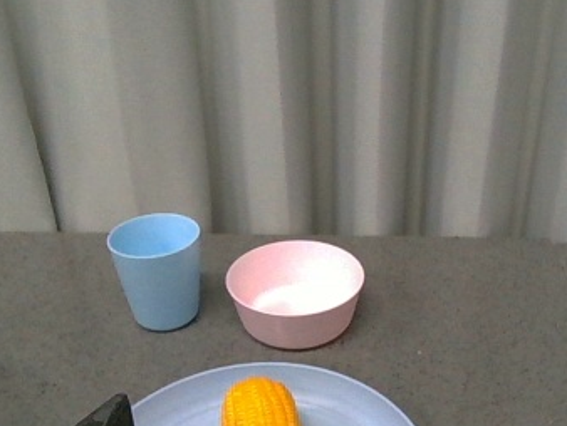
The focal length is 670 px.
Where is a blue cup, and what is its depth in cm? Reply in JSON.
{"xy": [173, 269], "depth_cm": 54.8}
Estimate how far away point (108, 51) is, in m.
0.626
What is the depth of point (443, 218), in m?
0.741
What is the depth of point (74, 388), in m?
0.523
